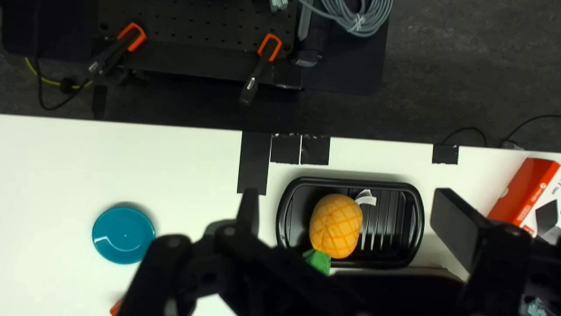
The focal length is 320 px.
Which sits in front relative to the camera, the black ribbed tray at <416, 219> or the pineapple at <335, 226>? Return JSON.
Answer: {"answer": "pineapple"}
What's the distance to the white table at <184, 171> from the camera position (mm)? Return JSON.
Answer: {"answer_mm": 538}
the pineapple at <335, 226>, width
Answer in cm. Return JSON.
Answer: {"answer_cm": 7.7}
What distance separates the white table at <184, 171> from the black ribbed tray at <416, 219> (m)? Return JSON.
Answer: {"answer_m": 0.404}
